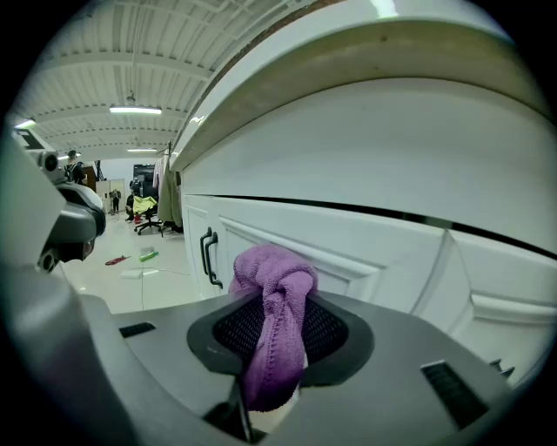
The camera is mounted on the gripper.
(1) In this image, is the cloth seen at x=274, y=297 over 20 cm away from the camera?
[1] No [2] Yes
Solution: 1
(2) Seen from the camera, which is farther off, pixel x=280, y=224 or pixel x=248, y=338?
[1] pixel x=280, y=224 [2] pixel x=248, y=338
Solution: 1
(3) Find which of pixel x=208, y=115 and pixel x=171, y=151 lies farther from the camera.
[1] pixel x=171, y=151 [2] pixel x=208, y=115
Solution: 1
(4) What's nearer the camera in this picture, pixel x=315, y=207 or pixel x=240, y=207?
[1] pixel x=240, y=207 [2] pixel x=315, y=207
Solution: 2
